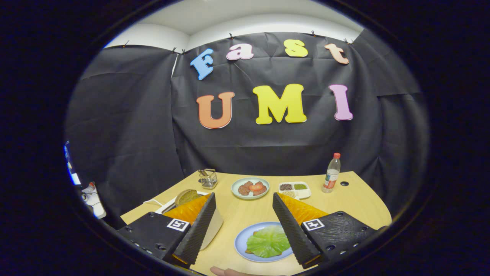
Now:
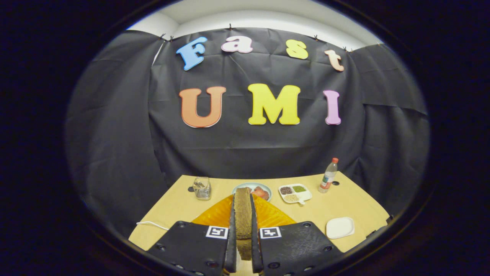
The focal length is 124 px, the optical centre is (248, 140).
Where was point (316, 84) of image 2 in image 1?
[321, 80]
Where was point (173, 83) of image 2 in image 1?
[191, 91]
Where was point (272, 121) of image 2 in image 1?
[278, 120]
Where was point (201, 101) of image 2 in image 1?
[214, 105]
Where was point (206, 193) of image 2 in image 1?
[211, 183]
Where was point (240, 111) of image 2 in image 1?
[249, 112]
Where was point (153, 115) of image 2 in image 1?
[176, 119]
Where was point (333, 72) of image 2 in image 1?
[337, 66]
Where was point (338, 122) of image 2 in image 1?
[350, 117]
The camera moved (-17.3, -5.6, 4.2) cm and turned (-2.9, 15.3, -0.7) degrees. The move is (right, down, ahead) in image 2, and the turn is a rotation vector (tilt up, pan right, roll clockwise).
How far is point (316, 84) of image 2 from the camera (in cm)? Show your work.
Same point in image 1: (321, 80)
Lens distortion: too large to triangulate
Depth by eye: about 74.1 cm
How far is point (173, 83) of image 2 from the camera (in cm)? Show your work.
Same point in image 1: (191, 91)
Lens distortion: too large to triangulate
Depth by eye: about 70.0 cm
